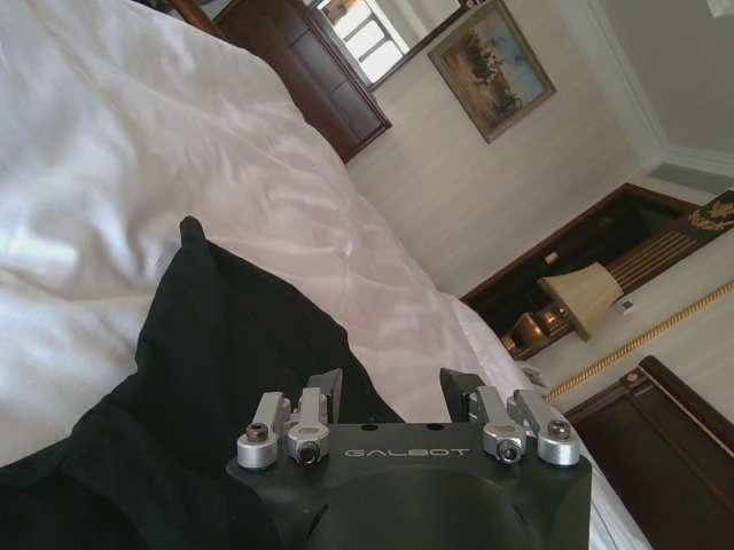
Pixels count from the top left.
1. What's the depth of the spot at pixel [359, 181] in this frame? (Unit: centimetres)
357.4
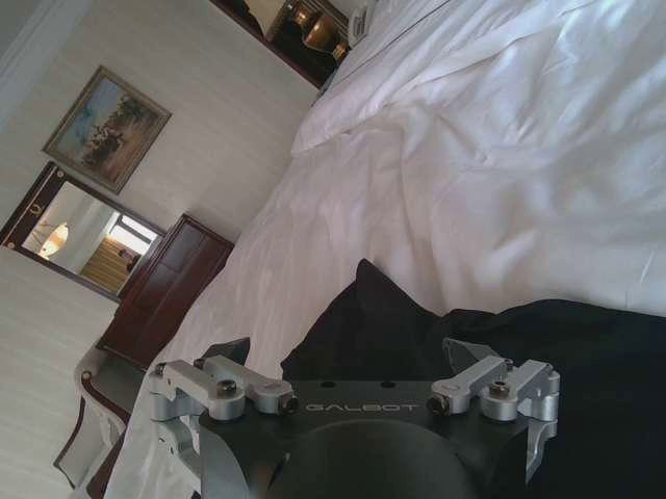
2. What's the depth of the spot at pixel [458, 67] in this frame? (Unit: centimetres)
63.0
